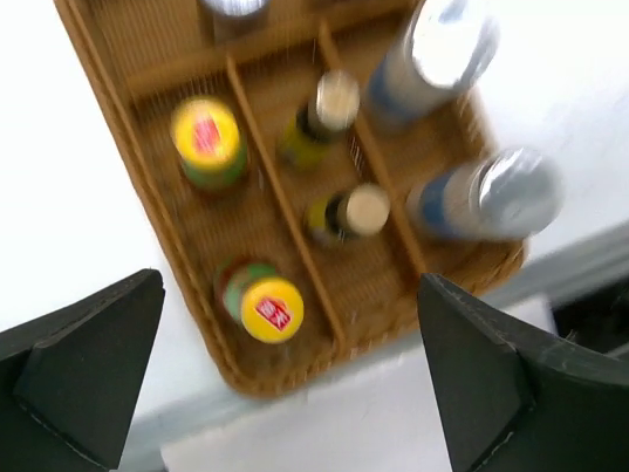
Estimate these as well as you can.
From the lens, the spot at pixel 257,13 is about 13.9 inches away.
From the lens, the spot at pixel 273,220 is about 16.8 inches away.
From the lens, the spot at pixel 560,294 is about 19.3 inches away.
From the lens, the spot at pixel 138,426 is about 16.5 inches away.
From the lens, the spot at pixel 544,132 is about 19.1 inches away.
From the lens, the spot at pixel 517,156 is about 12.1 inches away.
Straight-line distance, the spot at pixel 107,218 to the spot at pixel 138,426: 7.6 inches.
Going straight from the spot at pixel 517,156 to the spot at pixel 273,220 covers 8.4 inches.
